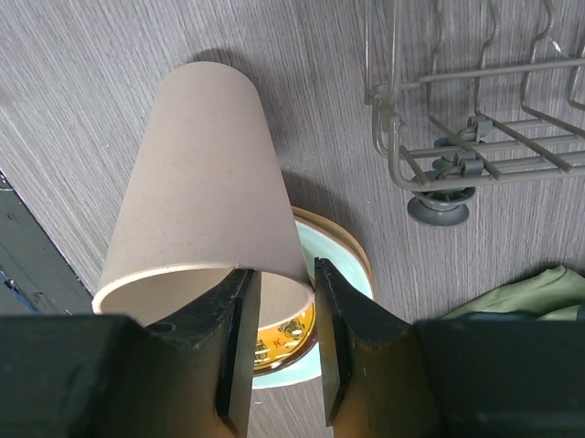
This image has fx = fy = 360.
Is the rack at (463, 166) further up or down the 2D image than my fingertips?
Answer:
The rack at (463, 166) is further up in the 2D image.
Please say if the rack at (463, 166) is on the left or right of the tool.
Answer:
Right for the rack at (463, 166).
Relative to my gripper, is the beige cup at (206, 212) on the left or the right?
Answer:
Looks like left.
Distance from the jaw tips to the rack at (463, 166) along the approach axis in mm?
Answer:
Close to 38 millimetres.
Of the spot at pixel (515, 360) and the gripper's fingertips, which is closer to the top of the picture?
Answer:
The gripper's fingertips are closer to the top edge than the spot at pixel (515, 360).
